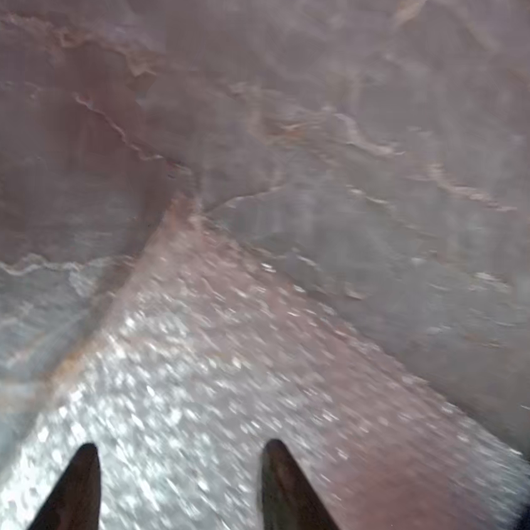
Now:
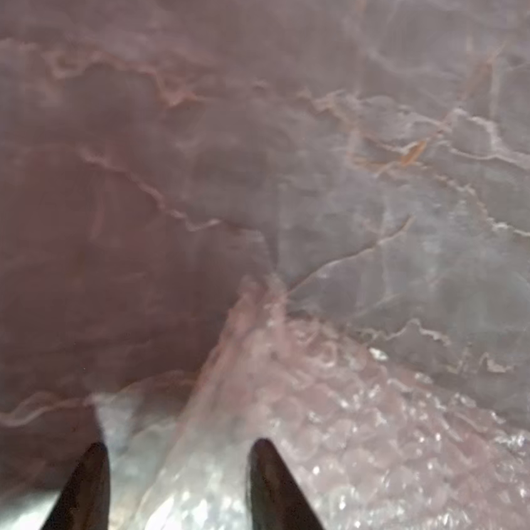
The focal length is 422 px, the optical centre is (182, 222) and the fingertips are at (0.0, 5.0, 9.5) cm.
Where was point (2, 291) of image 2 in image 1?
[15, 180]
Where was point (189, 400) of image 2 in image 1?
[132, 273]
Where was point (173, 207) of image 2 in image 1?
[132, 142]
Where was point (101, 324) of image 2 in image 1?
[78, 214]
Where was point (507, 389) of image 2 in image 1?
[361, 311]
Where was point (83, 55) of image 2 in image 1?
[80, 34]
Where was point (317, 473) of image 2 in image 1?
[220, 338]
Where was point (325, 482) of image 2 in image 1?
[225, 347]
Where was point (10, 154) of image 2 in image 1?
[29, 90]
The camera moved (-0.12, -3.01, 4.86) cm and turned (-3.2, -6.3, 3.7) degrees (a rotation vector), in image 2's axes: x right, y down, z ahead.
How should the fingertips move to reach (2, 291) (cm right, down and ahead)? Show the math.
In image 1: (15, 180)
Lens distortion: small
Corrected for the turn = (15, 180) rotated by (3.2, 6.3, -3.7) degrees = (63, 167)
Shift in y = 167 − 291 = -124 px
Pixels from centre = 167 − 222 = -55 px
Depth = (focal length × move down − pixels from centre × move ahead) / shift = (422 × (-3.01) − (-55) × 4.86) / (-124) = (-1270.22 − (-267.3)) / (-124) = -1002.92 / (-124) = 8.1 cm
Right of the camera = (x − centre x) × depth / focal length = (2 − 182) × 8.1 / 422 = -3.5 cm
Down from the camera = (y − centre y) × depth / focal length = (291 − 222) × 8.1 / 422 = 1.3 cm
From the fingertips = (right, down, depth) − fingertips = (-3.5, 1.3, 8.1) − (0.0, 5.0, 9.5) = (-3.5, -3.7, -1.4) cm
Between the fingers? no
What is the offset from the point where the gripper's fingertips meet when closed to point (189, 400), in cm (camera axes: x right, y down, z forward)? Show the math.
In image 1: (132, 273)
Lens distortion: small
Corrected for the turn = (132, 273) rotated by (3.2, 6.3, -3.7) degrees = (181, 251)
Shift in y = 251 − 400 = -149 px
Pixels from centre = 251 − 222 = 29 px
Depth = (focal length × move down − pixels from centre × move ahead) / shift = (422 × (-3.01) − 29 × 4.86) / (-149) = (-1270.22 − 140.94) / (-149) = -1411.16 / (-149) = 9.5 cm
Right of the camera ≈ 0.2 cm
Down from the camera ≈ 3.7 cm
From the fingertips = (right, down, depth) − fingertips = (0.2, 3.7, 9.5) − (0.0, 5.0, 9.5) = (0.2, -1.3, 0.0) cm
Between the fingers? maybe
